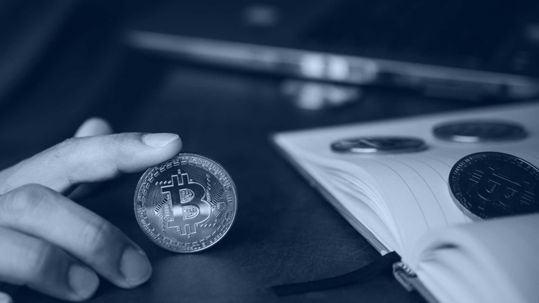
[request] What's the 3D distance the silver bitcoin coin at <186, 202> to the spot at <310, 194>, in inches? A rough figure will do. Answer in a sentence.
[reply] The silver bitcoin coin at <186, 202> and the spot at <310, 194> are 3 inches apart.
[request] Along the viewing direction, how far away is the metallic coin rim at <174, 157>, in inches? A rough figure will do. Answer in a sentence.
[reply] Measured from the camera, the metallic coin rim at <174, 157> is 11 inches away.
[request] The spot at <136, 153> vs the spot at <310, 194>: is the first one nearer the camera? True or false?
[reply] True
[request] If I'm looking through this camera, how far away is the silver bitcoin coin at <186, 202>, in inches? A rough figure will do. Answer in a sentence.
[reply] The range from the camera to the silver bitcoin coin at <186, 202> is 11 inches.
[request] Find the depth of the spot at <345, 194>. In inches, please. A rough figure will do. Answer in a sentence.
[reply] The distance between the camera and the spot at <345, 194> comes out to 13 inches.
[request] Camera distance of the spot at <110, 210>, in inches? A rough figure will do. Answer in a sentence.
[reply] The range from the camera to the spot at <110, 210> is 13 inches.
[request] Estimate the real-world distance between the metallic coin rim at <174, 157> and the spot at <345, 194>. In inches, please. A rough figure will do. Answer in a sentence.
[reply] Going straight from the metallic coin rim at <174, 157> to the spot at <345, 194> covers 3 inches.
